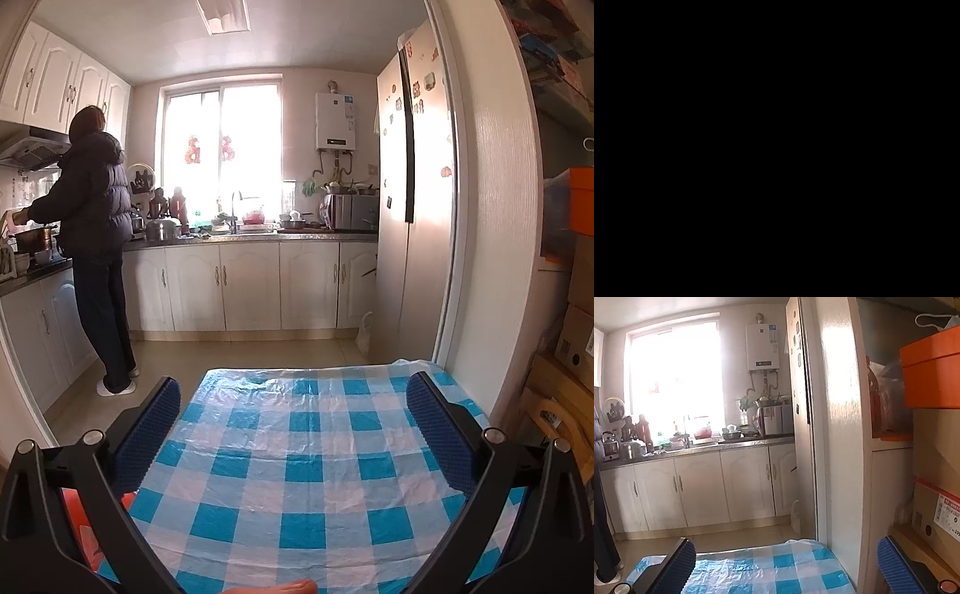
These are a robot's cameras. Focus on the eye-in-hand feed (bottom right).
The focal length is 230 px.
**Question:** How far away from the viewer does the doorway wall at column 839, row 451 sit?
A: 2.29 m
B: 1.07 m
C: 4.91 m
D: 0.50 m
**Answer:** D

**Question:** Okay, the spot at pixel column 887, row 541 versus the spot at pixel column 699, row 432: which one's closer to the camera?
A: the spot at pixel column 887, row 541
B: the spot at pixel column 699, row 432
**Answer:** A

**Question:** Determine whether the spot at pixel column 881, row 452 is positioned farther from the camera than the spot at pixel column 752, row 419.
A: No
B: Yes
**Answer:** A

